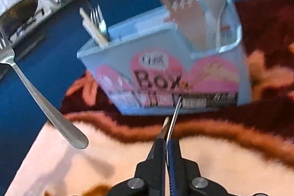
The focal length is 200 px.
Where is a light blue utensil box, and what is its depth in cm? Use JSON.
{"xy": [163, 69], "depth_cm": 19.8}
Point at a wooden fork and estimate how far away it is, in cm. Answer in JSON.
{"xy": [186, 17], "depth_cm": 14.9}
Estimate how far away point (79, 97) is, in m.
0.39
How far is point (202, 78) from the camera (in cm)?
19.2
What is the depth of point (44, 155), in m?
0.29
